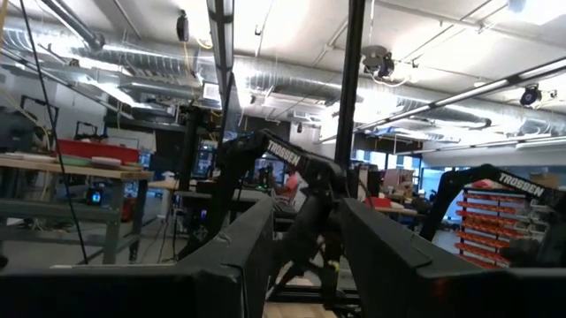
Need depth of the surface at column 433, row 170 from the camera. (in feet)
Estimated at 14.9 ft.
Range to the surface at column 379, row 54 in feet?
Estimated at 10.6 ft.
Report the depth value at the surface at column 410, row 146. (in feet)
I'd estimate 15.4 ft.
